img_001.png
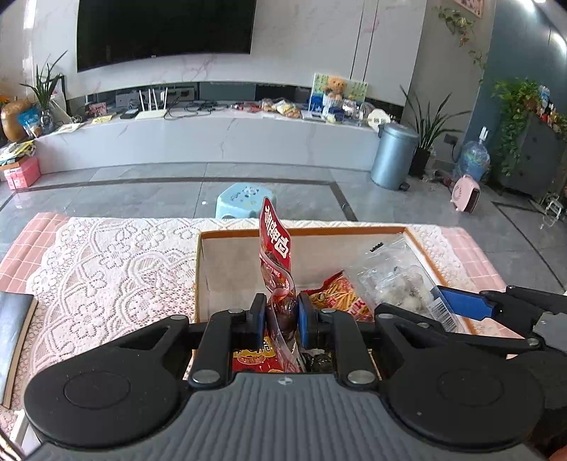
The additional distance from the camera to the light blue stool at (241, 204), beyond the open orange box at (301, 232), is two feet.
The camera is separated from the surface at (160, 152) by five feet.
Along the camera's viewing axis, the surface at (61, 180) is four feet out.
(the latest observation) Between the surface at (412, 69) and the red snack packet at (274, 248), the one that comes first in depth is the red snack packet at (274, 248).
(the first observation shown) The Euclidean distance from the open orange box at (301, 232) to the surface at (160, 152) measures five feet.
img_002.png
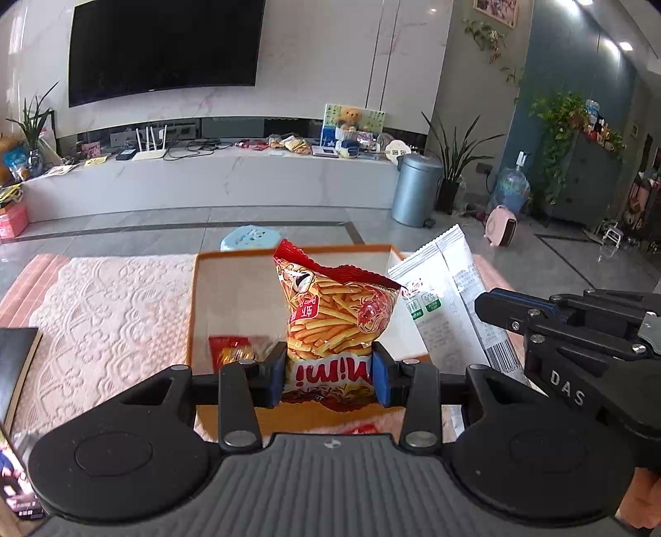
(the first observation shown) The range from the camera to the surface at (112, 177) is five feet.
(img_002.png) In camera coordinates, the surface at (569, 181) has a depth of seven feet.
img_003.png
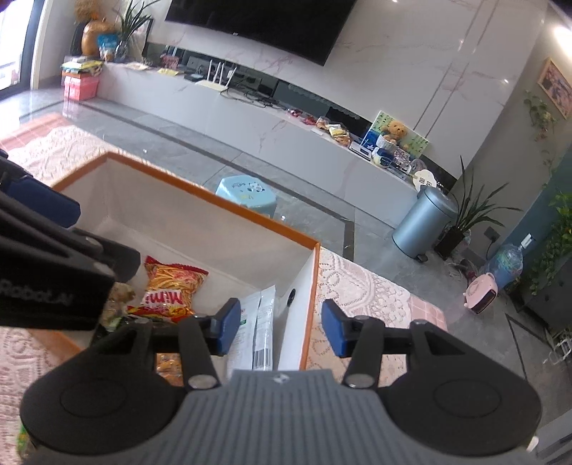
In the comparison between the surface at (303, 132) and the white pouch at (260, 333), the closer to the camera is the white pouch at (260, 333).
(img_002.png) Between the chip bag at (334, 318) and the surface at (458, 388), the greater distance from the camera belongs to the chip bag at (334, 318).
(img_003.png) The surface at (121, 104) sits five feet from the camera.
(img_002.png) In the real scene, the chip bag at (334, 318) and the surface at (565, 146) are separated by ten feet, point to point.
